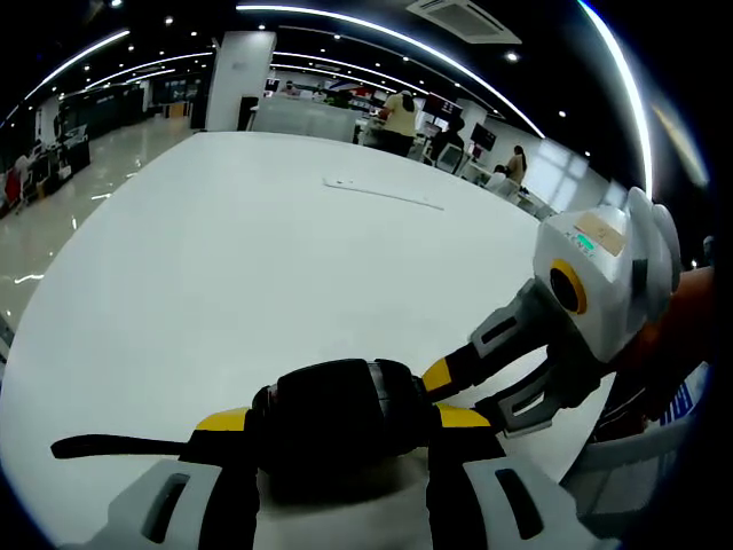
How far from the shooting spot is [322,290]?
0.23m

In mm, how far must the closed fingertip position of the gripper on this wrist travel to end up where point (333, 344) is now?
84

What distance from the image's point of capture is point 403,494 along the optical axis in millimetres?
120

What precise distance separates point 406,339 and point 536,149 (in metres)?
6.98

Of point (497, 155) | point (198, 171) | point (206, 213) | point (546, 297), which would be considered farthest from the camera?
point (497, 155)

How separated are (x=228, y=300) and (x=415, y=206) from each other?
15.94 inches

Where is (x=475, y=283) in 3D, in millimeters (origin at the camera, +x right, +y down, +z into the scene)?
(174, -12, 322)

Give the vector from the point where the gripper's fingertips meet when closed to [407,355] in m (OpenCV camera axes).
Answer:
(0.041, -0.003, 0.089)

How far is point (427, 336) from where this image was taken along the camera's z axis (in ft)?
0.75

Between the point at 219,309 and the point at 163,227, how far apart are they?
0.575 ft

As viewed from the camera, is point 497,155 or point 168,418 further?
point 497,155

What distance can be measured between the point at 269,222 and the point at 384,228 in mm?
168

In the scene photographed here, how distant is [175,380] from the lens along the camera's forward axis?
132 millimetres

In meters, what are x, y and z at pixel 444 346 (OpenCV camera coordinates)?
(0.087, 0.054, 0.223)

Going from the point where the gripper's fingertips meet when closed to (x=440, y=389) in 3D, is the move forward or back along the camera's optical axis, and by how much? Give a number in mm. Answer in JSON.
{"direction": "forward", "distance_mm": 38}

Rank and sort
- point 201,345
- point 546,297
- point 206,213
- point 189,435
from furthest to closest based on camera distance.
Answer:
1. point 206,213
2. point 201,345
3. point 546,297
4. point 189,435

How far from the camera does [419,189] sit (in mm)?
581

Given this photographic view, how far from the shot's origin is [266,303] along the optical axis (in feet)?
0.68

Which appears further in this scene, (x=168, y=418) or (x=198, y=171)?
(x=198, y=171)

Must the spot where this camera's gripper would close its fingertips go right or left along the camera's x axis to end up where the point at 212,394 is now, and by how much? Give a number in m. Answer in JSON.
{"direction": "left", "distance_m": 0.103}

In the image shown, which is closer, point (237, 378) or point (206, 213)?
point (237, 378)

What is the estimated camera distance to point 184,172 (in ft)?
1.20

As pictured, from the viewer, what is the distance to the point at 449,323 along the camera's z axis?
248 mm

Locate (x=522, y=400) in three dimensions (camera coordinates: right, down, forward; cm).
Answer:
(10.2, 6.6, 11.2)

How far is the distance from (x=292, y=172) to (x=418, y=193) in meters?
0.30

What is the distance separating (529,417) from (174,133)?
5214 mm

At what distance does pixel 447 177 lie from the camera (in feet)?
2.81
